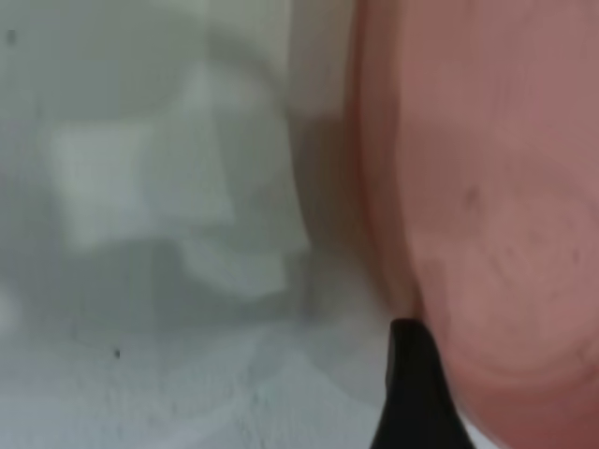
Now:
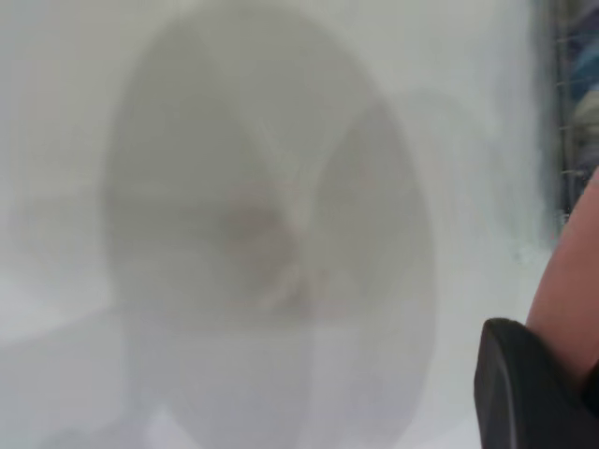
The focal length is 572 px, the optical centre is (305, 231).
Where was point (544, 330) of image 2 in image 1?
moved
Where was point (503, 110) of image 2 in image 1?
out of view
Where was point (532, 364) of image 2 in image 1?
on the gripper
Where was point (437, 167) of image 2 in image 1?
out of view
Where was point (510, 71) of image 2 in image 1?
out of view
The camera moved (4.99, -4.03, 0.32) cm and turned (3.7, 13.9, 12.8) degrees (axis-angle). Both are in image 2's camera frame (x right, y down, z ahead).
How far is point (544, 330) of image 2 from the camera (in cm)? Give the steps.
Match in image 1: it moved, so can't triangulate
Estimated depth: about 11.2 cm
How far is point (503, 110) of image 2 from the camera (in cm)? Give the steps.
Match in image 1: out of view, so can't triangulate
Estimated depth: about 38.9 cm
